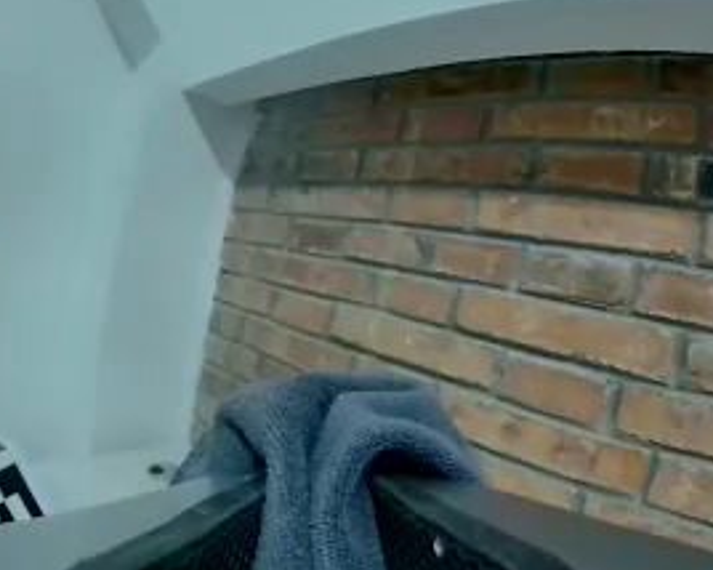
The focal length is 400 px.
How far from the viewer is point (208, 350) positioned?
0.737 meters

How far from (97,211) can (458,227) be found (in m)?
0.579

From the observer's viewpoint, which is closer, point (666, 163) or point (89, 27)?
point (666, 163)

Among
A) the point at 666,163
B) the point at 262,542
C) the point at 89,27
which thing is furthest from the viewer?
the point at 89,27

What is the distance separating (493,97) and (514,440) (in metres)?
0.404

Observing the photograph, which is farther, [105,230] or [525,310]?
[105,230]

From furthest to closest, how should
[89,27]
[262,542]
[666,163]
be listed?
[89,27] → [666,163] → [262,542]

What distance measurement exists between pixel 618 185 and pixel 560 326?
0.523 ft

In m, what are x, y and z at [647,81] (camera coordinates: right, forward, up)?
(0.320, 0.362, 0.217)

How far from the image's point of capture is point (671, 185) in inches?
13.70

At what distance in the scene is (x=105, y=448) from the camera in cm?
63.6

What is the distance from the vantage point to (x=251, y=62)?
1.687 feet

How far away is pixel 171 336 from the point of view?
2.302 feet

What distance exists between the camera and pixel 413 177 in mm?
521

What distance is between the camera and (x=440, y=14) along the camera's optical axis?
34.9 centimetres

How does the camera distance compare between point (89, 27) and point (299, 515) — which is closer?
point (299, 515)

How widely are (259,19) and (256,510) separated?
0.591m

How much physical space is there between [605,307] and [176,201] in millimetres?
668

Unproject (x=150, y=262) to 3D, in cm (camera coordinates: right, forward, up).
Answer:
(-36.4, 65.5, 3.9)

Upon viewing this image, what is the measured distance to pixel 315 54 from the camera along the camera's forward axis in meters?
0.469

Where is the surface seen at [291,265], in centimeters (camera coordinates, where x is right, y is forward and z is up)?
(-10.4, 63.4, 3.2)

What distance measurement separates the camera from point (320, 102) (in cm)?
63.7

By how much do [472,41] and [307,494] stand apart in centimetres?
44.7
